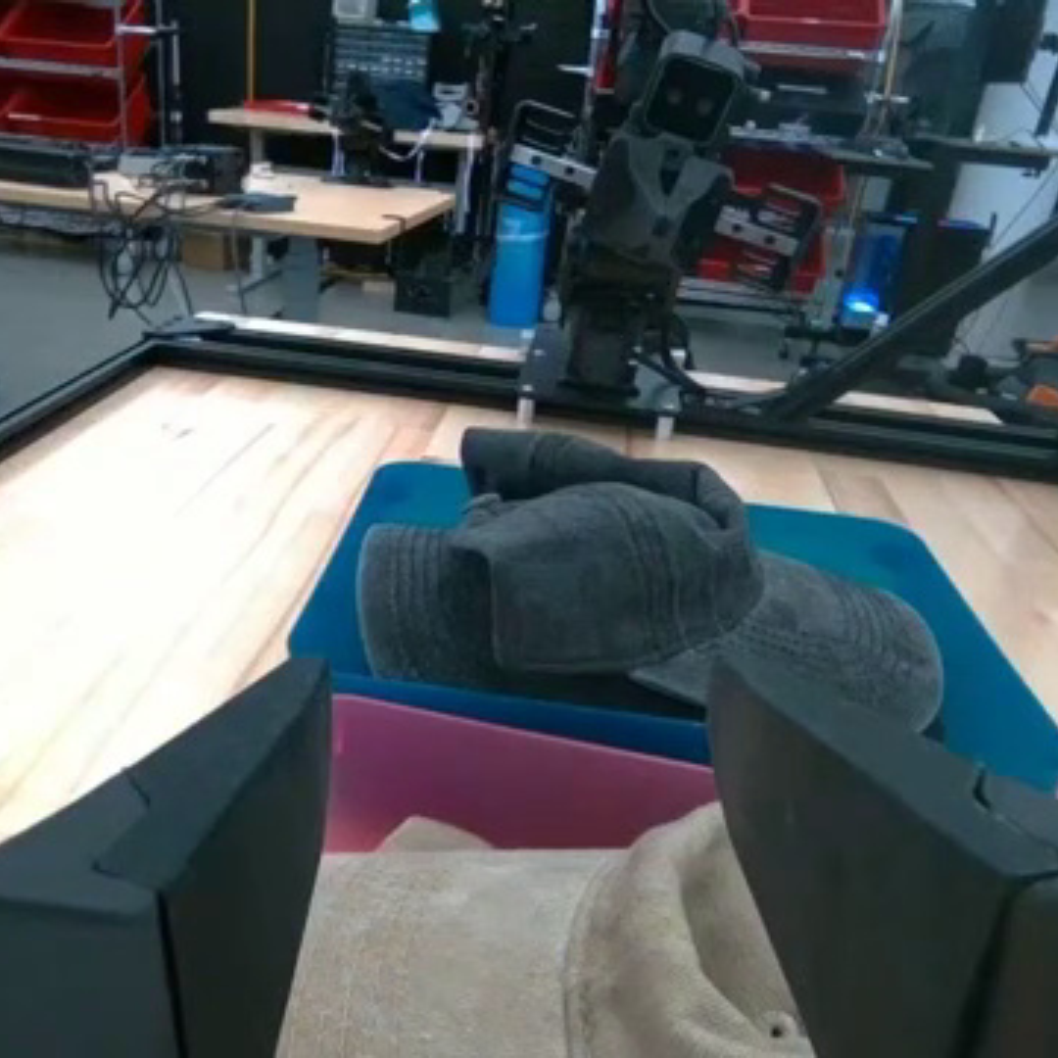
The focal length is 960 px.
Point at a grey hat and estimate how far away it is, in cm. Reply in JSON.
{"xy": [598, 586], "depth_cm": 35.7}
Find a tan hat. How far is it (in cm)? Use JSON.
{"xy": [486, 953], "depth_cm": 23.1}
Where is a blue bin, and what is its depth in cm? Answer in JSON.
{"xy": [997, 724], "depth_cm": 34.3}
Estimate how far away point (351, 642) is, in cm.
41.8
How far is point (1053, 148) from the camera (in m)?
3.12
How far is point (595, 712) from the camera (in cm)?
34.5
